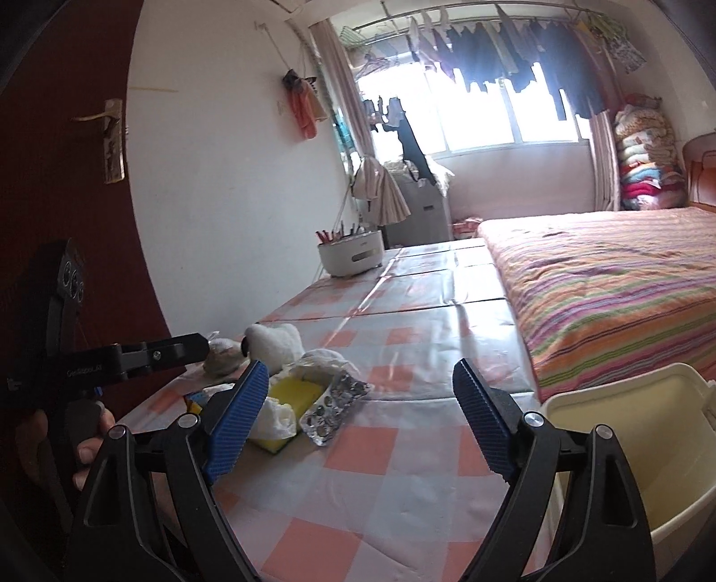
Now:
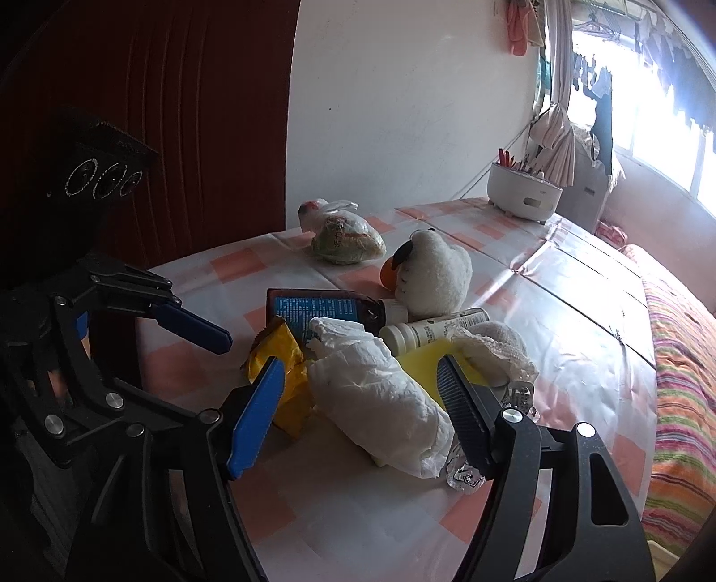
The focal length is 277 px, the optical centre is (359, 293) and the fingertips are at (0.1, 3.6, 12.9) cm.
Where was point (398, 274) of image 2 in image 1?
[248, 357]
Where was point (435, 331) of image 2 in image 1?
[280, 375]
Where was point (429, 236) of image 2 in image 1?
[251, 327]
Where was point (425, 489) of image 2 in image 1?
[307, 453]
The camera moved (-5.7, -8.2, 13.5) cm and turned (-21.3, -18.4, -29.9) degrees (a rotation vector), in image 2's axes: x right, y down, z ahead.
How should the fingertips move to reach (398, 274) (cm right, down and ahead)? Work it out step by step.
In image 1: (248, 357)
Lens distortion: small
Corrected for the turn = (248, 357) rotated by (21.3, 18.4, 29.9) degrees = (349, 218)
Disparity in y = 218 − 274 = -56 px
Pixels from centre = 218 − 293 = -75 px
Depth = (focal length × move down − pixels from centre × move ahead) / disparity = (277 × (-8.2) − (-75) × 13.5) / (-56) = (-2271.4 − (-1012.5)) / (-56) = -1258.9 / (-56) = 22.5 cm
Right of the camera = (x − centre x) × depth / focal length = (398 − 359) × 22.5 / 277 = 3.2 cm
Down from the camera = (y − centre y) × depth / focal length = (274 − 293) × 22.5 / 277 = -1.5 cm
Offset = (right, down, depth) − fingertips = (3.2, -1.5, 22.5) − (0.1, 3.6, 12.9) = (3.1, -5.1, 9.6) cm
Between the fingers? no
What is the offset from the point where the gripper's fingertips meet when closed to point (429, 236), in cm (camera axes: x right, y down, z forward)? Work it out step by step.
In image 1: (251, 327)
Lens distortion: too large to triangulate
Depth by eye ≈ 21.0 cm
Right of the camera ≈ 5.5 cm
Down from the camera ≈ -4.5 cm
Offset = (right, down, depth) − fingertips = (5.5, -4.5, 21.0) − (0.1, 3.6, 12.9) = (5.4, -8.1, 8.1) cm
Between the fingers? no
